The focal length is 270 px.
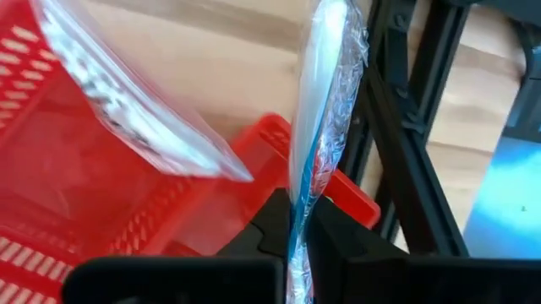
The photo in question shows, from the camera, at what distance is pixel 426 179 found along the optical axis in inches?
6.20

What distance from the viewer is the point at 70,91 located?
168 millimetres

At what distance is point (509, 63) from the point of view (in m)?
0.261

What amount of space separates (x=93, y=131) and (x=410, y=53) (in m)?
0.242

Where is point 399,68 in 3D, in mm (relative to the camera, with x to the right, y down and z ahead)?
(91, -59, 192)

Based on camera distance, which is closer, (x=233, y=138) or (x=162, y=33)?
(x=162, y=33)

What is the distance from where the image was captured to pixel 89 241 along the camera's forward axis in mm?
194

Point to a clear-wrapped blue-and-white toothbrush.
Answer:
(317, 127)

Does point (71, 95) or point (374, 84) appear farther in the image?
point (374, 84)

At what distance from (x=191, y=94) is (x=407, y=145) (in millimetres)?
145

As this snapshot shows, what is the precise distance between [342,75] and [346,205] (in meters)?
0.128

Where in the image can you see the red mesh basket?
[76, 194]

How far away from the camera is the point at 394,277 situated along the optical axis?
0.040m

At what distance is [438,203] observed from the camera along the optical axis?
0.489 feet

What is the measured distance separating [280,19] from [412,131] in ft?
0.385

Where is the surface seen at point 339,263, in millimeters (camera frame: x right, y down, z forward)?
(16, 25, 62)

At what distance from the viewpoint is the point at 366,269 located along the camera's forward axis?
0.162ft

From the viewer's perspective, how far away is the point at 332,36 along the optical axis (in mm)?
68

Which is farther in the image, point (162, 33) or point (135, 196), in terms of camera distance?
point (135, 196)
